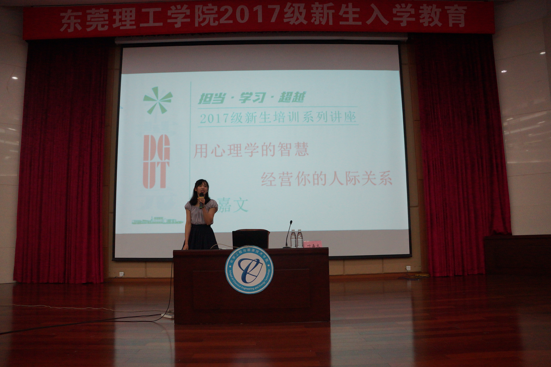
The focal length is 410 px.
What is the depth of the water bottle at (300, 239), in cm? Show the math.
Edges: (299, 229), (300, 247)
Physical size ≈ 20.7 cm
Apparent size = √((300 − 299)² + (247 − 229)²) = 18 px
Distance from the camera = focal length × physical size ÷ apparent size = 410 × 20.7 ÷ 18 = 471.5 cm
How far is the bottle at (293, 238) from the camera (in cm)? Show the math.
Edges: (293, 229), (293, 248)
Physical size ≈ 20.5 cm
Apparent size = 248 − 229 = 19 px
Distance from the camera = focal length × physical size ÷ apparent size = 410 × 20.5 ÷ 19 = 442.4 cm
